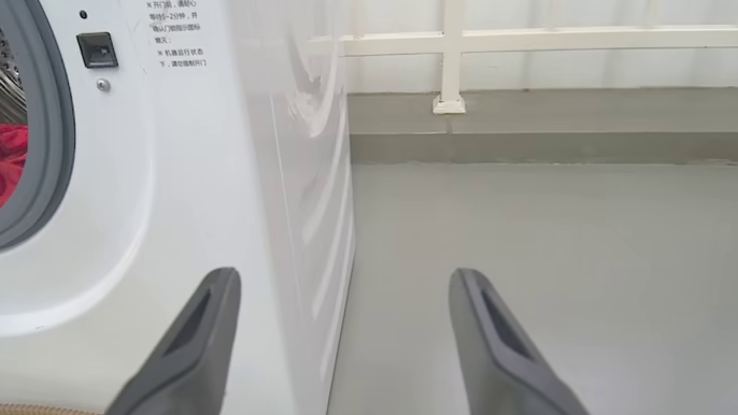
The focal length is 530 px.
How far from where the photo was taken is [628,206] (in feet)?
3.422

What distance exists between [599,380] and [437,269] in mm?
305

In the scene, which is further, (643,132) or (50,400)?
(643,132)

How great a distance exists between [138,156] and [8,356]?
0.278m

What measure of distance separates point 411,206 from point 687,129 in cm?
60.9

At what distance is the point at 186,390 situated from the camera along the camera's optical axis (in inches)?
3.06

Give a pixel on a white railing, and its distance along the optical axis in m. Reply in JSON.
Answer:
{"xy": [662, 37], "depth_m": 1.223}

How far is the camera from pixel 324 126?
585mm

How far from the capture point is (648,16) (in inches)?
47.59

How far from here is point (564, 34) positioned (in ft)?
4.075

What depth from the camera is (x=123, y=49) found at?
13.12 inches

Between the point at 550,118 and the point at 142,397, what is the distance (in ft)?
4.196

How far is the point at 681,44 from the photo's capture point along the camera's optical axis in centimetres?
122.9

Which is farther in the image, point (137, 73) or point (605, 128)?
point (605, 128)

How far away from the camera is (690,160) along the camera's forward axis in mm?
1181

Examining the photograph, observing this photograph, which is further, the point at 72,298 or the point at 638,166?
the point at 638,166

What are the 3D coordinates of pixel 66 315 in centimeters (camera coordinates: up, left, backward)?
(-9.5, 26.8, -44.1)

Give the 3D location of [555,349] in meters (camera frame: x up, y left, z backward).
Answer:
(-0.197, -0.255, -0.732)
